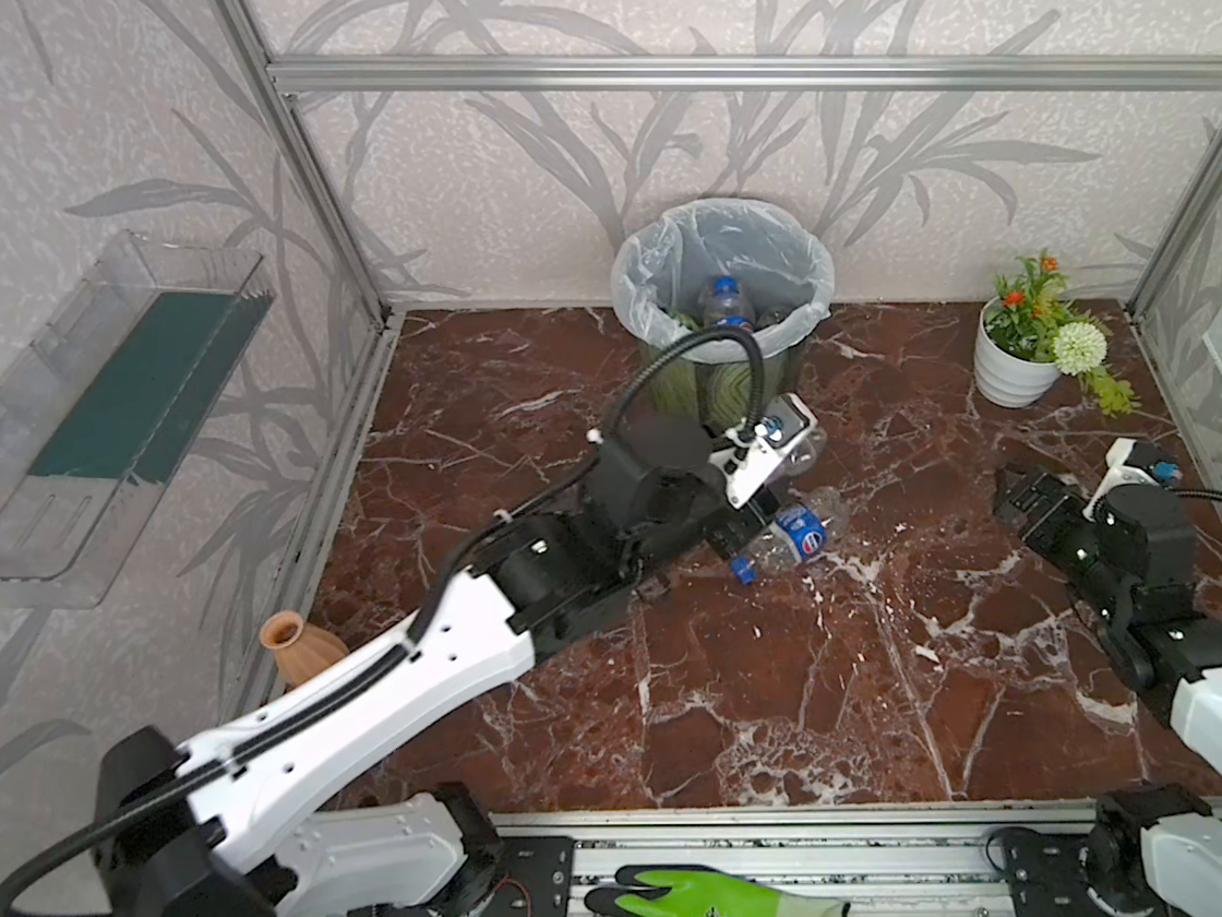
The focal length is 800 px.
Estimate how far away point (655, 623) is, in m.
0.916
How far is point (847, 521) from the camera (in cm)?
99.4
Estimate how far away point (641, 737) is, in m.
0.838
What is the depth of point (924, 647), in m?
0.897
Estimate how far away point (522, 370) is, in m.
1.155
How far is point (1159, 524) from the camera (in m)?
0.616
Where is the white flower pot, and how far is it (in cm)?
(1009, 379), 105.3 cm
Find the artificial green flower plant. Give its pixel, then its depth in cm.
(1034, 311), 100.9 cm
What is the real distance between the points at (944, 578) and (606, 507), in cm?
56.3
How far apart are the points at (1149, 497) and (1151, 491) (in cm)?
1.0
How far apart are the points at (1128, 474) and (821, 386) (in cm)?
47.1
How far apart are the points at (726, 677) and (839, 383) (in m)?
0.446
